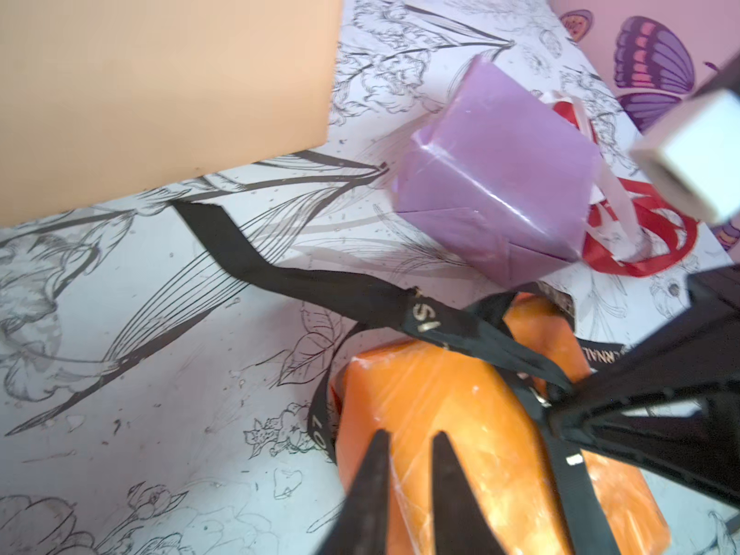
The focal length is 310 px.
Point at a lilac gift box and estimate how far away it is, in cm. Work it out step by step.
Position in the image: (500, 166)
Opposite edges: (427, 124), (582, 244)
Span in pixels = sqrt((582 - 427)^2 + (244 - 124)^2) = 196 px
Physical span ≈ 13.6 cm
Distance from the camera = focal length * physical span / span in pixels = 310 * 13.6 / 196 = 21.5 cm
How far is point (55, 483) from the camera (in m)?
0.146
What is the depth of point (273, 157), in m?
0.246
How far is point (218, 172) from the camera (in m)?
0.229
